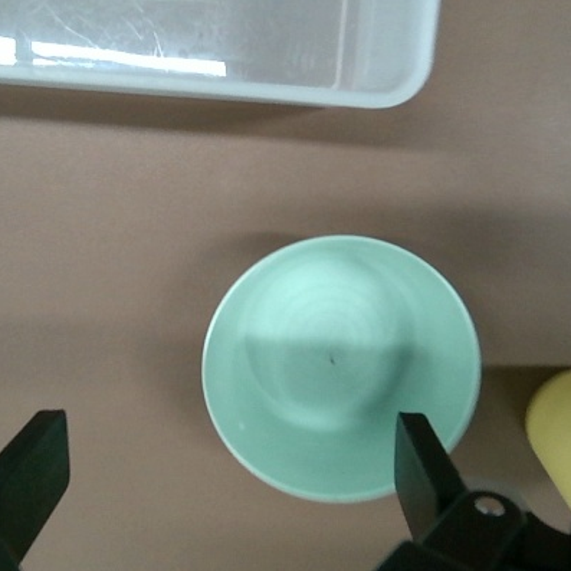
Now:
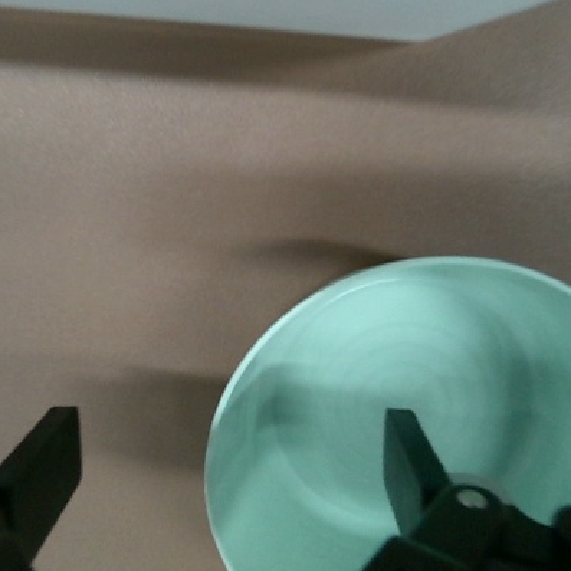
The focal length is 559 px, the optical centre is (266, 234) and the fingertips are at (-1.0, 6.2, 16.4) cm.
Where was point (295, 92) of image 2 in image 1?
[256, 139]
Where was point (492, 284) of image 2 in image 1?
[381, 257]
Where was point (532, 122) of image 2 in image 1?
[403, 156]
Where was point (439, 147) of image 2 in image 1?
[347, 173]
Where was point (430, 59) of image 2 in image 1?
[339, 117]
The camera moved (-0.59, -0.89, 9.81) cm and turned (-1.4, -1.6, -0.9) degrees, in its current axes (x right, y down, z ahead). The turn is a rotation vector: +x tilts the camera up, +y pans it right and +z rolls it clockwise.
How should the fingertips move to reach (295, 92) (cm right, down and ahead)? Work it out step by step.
Match in image 1: (256, 139)
Lens distortion: small
With the camera's turn undone = (256, 139) rotated by (1.4, 1.6, 0.9) degrees = (273, 125)
Disparity in y = 125 - 92 = 33 px
Pixels from centre = 125 - 234 = -109 px
Depth = (focal length × move down - pixels from centre × move ahead) / disparity = (559 × (-0.89) - (-109) × 9.81) / 33 = (-497.51 - (-1069.29)) / 33 = 571.78 / 33 = 17.3 cm
Right of the camera = (x - centre x) × depth / focal length = (295 - 266) × 17.3 / 559 = 0.9 cm
Down from the camera = (y - centre y) × depth / focal length = (92 - 234) × 17.3 / 559 = -4.4 cm
Offset = (right, down, depth) - fingertips = (0.9, -4.4, 17.3) - (-1.0, 6.2, 16.4) = (1.9, -10.6, 0.9) cm
Would the fingertips close on that exact spot? no
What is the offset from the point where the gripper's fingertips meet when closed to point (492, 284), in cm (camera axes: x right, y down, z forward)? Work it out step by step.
Match in image 1: (381, 257)
Lens distortion: small
With the camera's turn undone = (381, 257) rotated by (1.4, 1.6, 0.9) degrees = (397, 245)
Disparity in x = 397 - 492 = -95 px
Pixels from centre = 397 - 266 = 131 px
Depth = (focal length × move right - pixels from centre × move ahead) / disparity = (559 × (-0.59) - 131 × 9.81) / (-95) = (-329.81 - 1285.11) / (-95) = -1614.92 / (-95) = 17.0 cm
Right of the camera = (x - centre x) × depth / focal length = (492 - 266) × 17.0 / 559 = 6.9 cm
Down from the camera = (y - centre y) × depth / focal length = (284 - 234) × 17.0 / 559 = 1.5 cm
Offset = (right, down, depth) - fingertips = (6.9, 1.5, 17.0) - (-1.0, 6.2, 16.4) = (7.9, -4.7, 0.6) cm
Would the fingertips close on that exact spot? no
